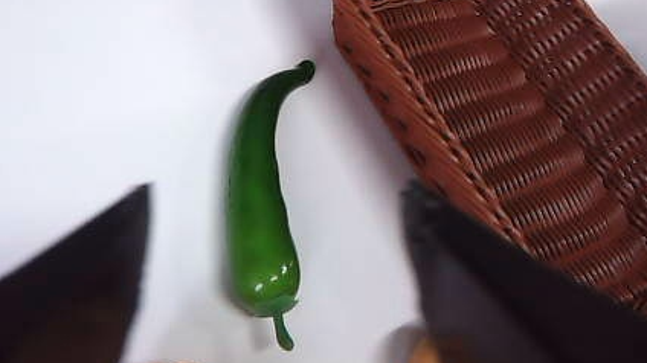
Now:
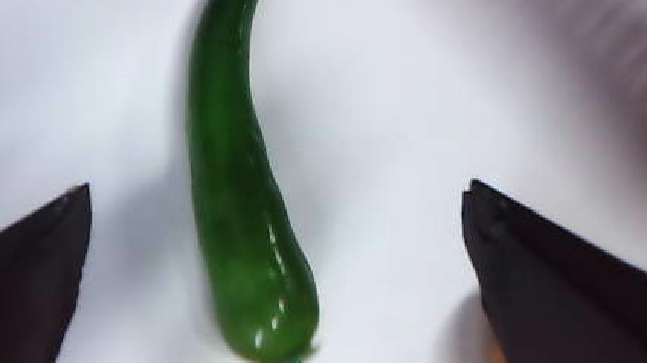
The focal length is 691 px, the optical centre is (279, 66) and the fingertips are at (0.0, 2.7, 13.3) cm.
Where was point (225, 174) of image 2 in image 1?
[255, 179]
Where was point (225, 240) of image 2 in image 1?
[248, 218]
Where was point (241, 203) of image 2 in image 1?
[264, 197]
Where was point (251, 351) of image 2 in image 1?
[251, 296]
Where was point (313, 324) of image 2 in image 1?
[296, 285]
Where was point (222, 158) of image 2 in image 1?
[254, 169]
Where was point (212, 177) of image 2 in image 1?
[245, 181]
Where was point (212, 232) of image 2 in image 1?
[240, 214]
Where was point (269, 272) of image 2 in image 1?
[277, 238]
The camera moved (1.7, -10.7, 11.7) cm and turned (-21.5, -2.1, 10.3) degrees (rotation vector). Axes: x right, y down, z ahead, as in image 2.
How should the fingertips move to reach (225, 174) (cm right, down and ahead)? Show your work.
Match in image 1: (255, 179)
Lens distortion: small
With the camera's turn undone = (255, 179) rotated by (21.5, 2.1, -10.3) degrees = (278, -82)
Disparity in y = -82 - 174 = -256 px
Pixels from centre = -82 - 66 = -148 px
Depth = (focal length × move down - pixels from centre × move ahead) / disparity = (691 × (-10.7) - (-148) × 11.7) / (-256) = (-7393.7 - (-1731.6)) / (-256) = -5662.1 / (-256) = 22.1 cm
Right of the camera = (x - centre x) × depth / focal length = (225 - 279) × 22.1 / 691 = -1.7 cm
Down from the camera = (y - centre y) × depth / focal length = (174 - 66) × 22.1 / 691 = 3.5 cm
Offset = (right, down, depth) - fingertips = (-1.7, 3.5, 22.1) - (0.0, 2.7, 13.3) = (-1.7, 0.8, 8.8) cm
Would the fingertips close on that exact spot? no
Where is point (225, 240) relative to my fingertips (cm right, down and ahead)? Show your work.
Match in image 1: (248, 218)
Lens distortion: small
With the camera's turn undone = (248, 218) rotated by (21.5, 2.1, -10.3) degrees = (278, -42)
Disparity in y = -42 - 240 = -282 px
Pixels from centre = -42 - 66 = -108 px
Depth = (focal length × move down - pixels from centre × move ahead) / disparity = (691 × (-10.7) - (-108) × 11.7) / (-282) = (-7393.7 - (-1263.6)) / (-282) = -6130.1 / (-282) = 21.7 cm
Right of the camera = (x - centre x) × depth / focal length = (225 - 279) × 21.7 / 691 = -1.7 cm
Down from the camera = (y - centre y) × depth / focal length = (240 - 66) × 21.7 / 691 = 5.5 cm
Offset = (right, down, depth) - fingertips = (-1.7, 5.5, 21.7) - (0.0, 2.7, 13.3) = (-1.7, 2.8, 8.4) cm
Would the fingertips close on that exact spot? no
